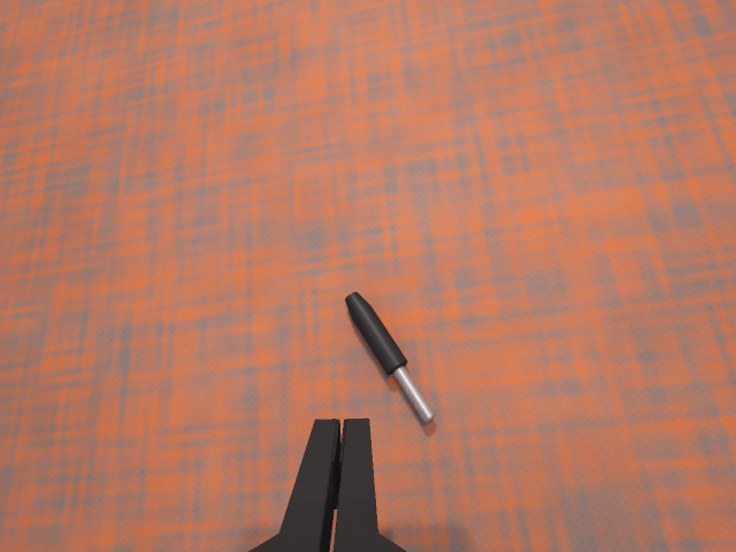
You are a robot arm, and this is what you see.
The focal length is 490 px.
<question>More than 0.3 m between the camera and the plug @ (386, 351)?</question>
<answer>Nope.</answer>
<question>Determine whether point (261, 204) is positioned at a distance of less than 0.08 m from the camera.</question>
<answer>Nope.</answer>
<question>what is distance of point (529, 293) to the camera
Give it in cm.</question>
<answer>15.2 cm.</answer>
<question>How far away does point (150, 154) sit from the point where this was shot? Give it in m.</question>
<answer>0.201 m.</answer>
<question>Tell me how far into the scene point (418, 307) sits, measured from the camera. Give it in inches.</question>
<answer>6.2 in.</answer>
